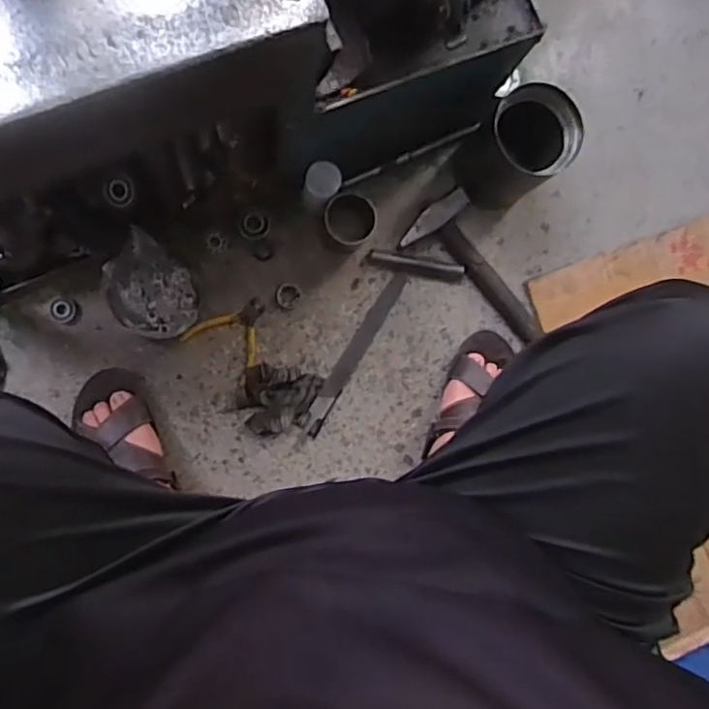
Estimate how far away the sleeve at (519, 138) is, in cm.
87.9
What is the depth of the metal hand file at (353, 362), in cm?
93.3
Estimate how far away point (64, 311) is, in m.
0.864
